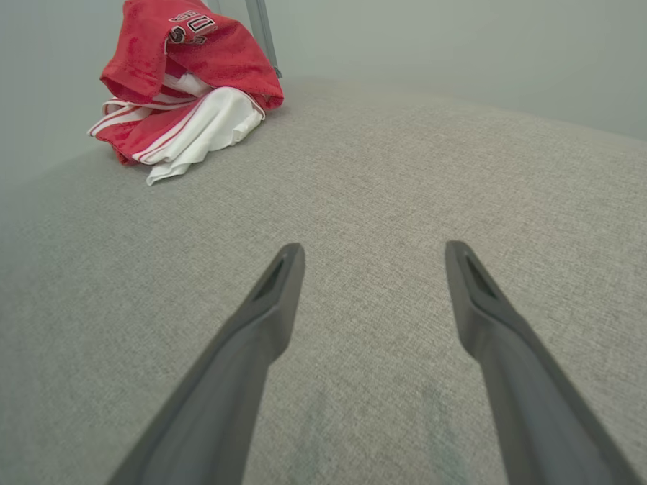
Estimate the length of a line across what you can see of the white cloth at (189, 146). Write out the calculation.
Physical size ≈ 12.4 cm
Opposite edges: (147, 183), (248, 96)
Size in pixels = sqrt((248 - 147)^2 + (183 - 96)^2) = 133 px
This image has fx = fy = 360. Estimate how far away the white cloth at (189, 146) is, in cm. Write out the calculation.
Depth = focal length * physical size / size in pixels = 360 * 12.4 / 133 = 33.6 cm
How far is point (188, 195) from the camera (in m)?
0.282
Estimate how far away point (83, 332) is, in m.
0.202
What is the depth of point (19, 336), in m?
0.210
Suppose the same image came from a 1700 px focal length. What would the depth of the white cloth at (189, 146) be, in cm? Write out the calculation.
Depth = focal length * physical size / size in pixels = 1700 * 12.4 / 133 = 158.5 cm
